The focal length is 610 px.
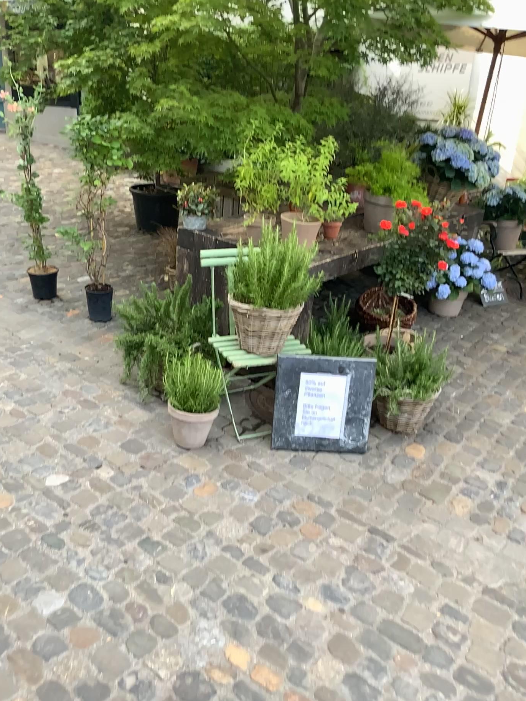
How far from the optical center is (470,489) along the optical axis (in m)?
2.66

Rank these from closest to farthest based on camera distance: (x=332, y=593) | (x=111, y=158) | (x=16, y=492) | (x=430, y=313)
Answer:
(x=332, y=593) → (x=16, y=492) → (x=111, y=158) → (x=430, y=313)

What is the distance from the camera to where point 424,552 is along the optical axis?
88.8 inches

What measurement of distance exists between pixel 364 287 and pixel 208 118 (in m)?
1.53

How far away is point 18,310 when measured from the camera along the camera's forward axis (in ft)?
13.3

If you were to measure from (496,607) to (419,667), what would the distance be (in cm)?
42

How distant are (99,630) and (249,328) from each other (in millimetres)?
1439

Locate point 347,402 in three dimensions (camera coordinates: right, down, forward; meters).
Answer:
(0.39, 0.24, 2.82)

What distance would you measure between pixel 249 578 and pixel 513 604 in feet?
2.94

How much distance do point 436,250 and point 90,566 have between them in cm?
213

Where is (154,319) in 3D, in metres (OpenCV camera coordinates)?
(-0.58, -0.16, 3.25)

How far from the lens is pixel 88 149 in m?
3.79

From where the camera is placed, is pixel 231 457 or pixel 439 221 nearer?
pixel 231 457

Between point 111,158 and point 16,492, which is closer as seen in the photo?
point 16,492

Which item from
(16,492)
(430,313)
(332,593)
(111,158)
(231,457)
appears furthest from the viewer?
(430,313)

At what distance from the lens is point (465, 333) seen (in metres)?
4.32

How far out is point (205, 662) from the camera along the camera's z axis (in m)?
1.73

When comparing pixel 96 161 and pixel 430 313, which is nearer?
pixel 96 161

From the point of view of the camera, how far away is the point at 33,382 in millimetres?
3125

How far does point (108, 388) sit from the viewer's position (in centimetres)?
314

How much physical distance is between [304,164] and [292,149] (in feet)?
0.91

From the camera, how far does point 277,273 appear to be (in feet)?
8.82

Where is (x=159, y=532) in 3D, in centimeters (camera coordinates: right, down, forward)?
(-37, 65, 220)
